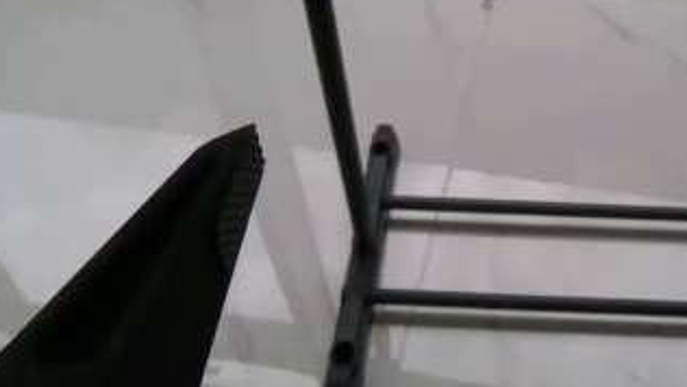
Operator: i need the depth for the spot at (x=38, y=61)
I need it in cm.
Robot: About 124.2 centimetres from the camera.
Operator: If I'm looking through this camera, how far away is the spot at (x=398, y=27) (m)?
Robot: I'd say 1.200 metres.
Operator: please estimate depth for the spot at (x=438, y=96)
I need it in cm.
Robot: Looks like 108.1 centimetres.
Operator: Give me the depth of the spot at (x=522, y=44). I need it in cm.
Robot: Its depth is about 113.7 centimetres.
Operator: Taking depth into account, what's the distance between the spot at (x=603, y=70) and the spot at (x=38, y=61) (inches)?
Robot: Close to 36.1 inches.
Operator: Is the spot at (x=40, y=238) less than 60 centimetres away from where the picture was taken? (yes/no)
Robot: no
